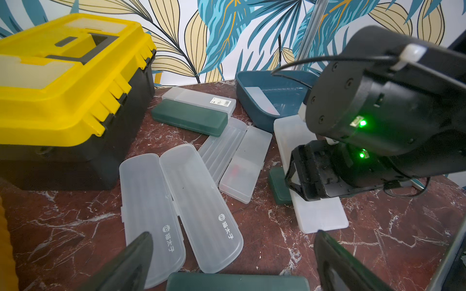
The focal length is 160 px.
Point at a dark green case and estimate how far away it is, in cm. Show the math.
Location: (237, 281)
Opposite edges: (167, 281), (307, 281)
Apparent size = 307 - 167 = 140 px
True size ≈ 19.4 cm
Distance from the camera = focal length * true size / apparent size = 160 * 19.4 / 140 = 22.2 cm
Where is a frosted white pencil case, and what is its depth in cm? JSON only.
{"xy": [320, 216], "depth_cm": 22.2}
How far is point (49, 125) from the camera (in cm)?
18.2
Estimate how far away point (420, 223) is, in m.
0.356
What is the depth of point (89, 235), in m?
0.253
